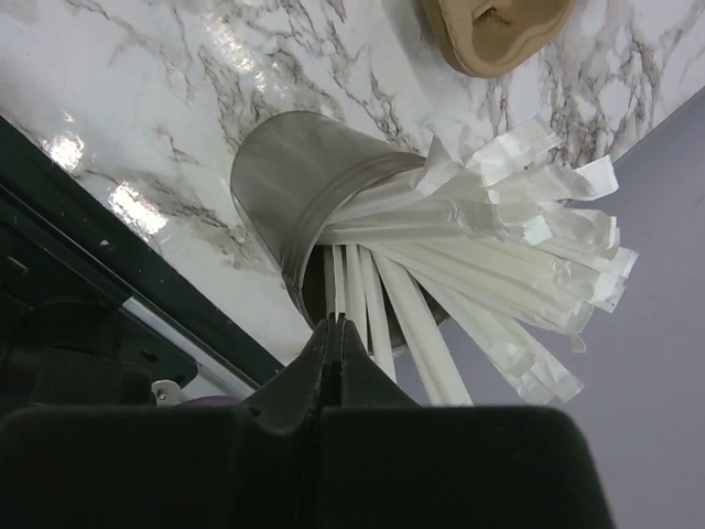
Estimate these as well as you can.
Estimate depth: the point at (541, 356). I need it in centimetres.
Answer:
It's about 21.3 centimetres away.
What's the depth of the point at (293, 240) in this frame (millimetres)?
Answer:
The point at (293, 240) sits about 200 millimetres away.
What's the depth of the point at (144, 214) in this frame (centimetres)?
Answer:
29.9 centimetres from the camera.
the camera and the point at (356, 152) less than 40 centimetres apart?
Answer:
yep
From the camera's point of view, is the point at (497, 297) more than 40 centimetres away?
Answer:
nope
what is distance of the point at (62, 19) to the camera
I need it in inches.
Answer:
9.3 inches.
